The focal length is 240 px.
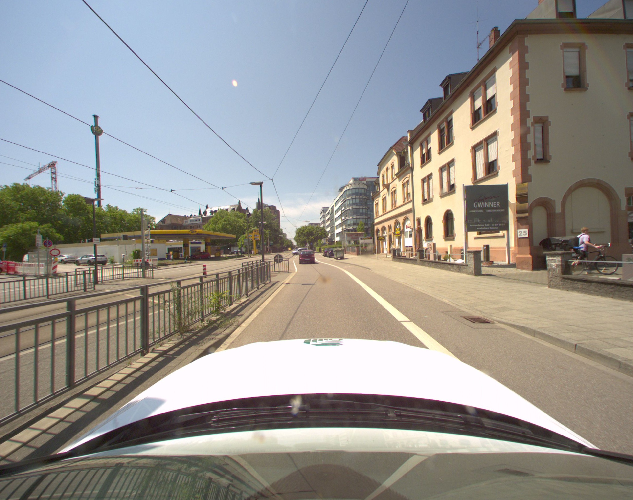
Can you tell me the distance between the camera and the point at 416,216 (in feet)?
74.9

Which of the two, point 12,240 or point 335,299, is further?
point 12,240

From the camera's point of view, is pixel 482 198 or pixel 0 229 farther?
pixel 0 229

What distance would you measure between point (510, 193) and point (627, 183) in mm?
5199

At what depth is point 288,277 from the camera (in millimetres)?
12753

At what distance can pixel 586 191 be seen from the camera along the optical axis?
37.3 ft

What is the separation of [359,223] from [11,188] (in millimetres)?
85480

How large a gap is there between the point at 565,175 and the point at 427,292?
1007 centimetres

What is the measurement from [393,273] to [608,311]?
8.87 meters

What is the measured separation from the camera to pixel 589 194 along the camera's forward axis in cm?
1137

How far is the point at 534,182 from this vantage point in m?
11.2

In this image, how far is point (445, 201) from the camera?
699 inches

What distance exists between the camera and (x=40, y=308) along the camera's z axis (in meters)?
7.71

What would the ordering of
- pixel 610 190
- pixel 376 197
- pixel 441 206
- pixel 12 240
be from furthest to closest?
pixel 12 240 → pixel 376 197 → pixel 441 206 → pixel 610 190

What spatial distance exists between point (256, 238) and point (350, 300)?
70661 millimetres

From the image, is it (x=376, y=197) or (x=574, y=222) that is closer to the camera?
(x=574, y=222)

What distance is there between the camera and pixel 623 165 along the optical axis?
1122cm

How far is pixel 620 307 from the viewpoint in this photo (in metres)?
4.71

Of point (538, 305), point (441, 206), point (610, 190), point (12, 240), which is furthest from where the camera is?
point (12, 240)

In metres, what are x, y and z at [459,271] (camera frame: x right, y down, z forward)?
(6.83, 0.99, 11.35)

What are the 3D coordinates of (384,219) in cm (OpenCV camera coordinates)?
(936, -422, 3293)

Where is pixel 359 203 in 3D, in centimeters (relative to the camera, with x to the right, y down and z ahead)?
(1336, -1408, 7383)

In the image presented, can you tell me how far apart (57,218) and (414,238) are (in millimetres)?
83555
